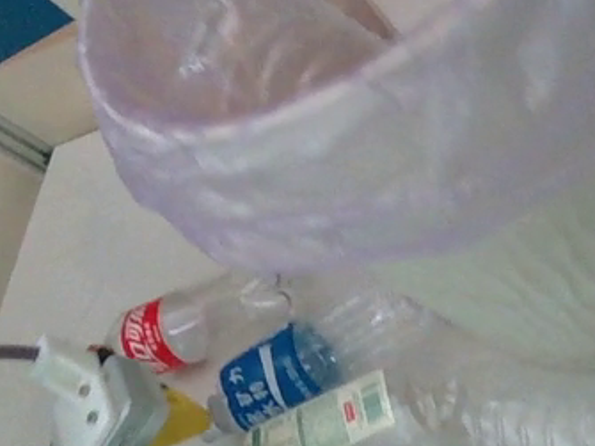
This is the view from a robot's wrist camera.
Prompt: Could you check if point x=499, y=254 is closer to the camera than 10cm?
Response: nope

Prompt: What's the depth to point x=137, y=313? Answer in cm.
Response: 59.2cm

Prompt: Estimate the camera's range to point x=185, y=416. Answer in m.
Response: 0.448m

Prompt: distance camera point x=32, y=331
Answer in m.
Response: 0.805m

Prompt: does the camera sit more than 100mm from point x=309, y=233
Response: yep

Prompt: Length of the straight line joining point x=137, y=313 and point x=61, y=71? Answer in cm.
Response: 40.6cm

